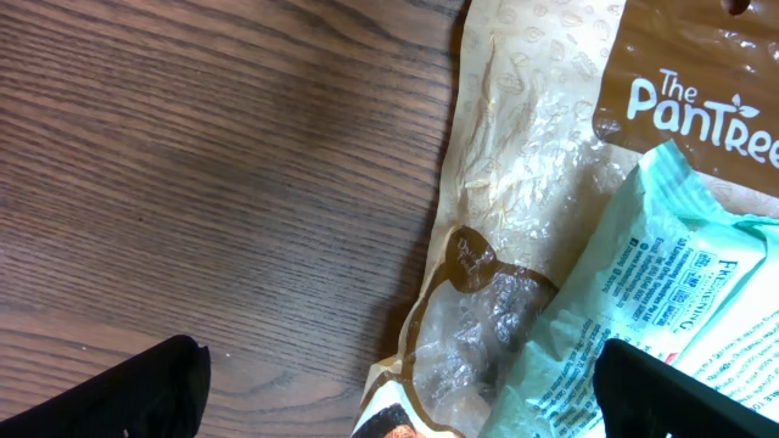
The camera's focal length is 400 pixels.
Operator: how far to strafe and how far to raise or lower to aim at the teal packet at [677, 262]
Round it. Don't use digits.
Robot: Right by seven centimetres and up by two centimetres
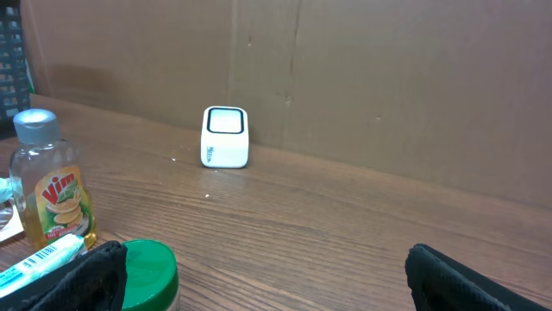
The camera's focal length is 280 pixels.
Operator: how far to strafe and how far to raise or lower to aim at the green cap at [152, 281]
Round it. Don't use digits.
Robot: Left by nine centimetres and down by ten centimetres
